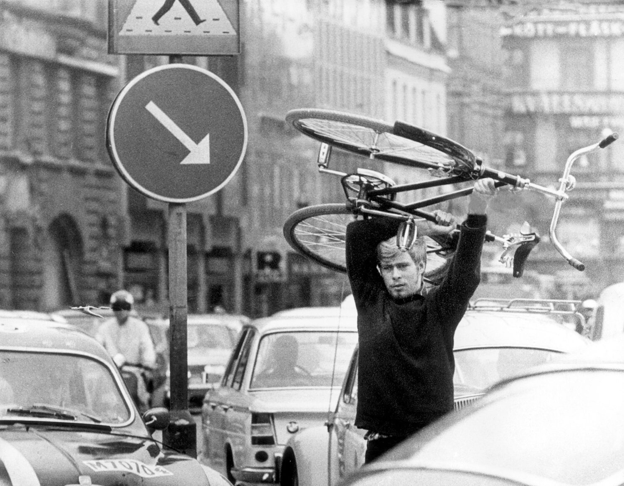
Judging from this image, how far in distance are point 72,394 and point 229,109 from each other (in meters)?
2.21

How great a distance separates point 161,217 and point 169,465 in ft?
206

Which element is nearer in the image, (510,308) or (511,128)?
(510,308)

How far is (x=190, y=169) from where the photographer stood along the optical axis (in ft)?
48.1

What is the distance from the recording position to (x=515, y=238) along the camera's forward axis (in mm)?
11339

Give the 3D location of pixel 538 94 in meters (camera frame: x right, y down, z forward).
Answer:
(3.09, -2.02, 40.77)

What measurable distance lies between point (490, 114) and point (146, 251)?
3216 centimetres

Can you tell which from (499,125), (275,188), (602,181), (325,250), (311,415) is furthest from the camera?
(275,188)

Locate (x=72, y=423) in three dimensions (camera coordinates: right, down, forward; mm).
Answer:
(-1002, 755, 12509)

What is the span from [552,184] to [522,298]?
21591 mm

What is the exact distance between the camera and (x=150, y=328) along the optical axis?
39.3 m

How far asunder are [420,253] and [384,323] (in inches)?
14.5

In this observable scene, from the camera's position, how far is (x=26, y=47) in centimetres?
6801

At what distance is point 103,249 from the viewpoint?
6930 centimetres

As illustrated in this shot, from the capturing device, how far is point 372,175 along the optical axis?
1131 centimetres

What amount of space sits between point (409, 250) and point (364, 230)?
0.36 meters

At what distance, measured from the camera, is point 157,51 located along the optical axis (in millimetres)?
14891

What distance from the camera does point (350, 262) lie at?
10626 mm

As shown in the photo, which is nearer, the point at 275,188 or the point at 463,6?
the point at 463,6

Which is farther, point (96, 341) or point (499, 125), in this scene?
point (499, 125)

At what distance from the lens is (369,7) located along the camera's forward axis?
62477 mm

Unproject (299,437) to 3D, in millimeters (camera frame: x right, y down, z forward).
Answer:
(-63, 994, 15310)

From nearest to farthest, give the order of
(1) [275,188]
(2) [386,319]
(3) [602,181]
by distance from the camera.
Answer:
(2) [386,319] < (3) [602,181] < (1) [275,188]
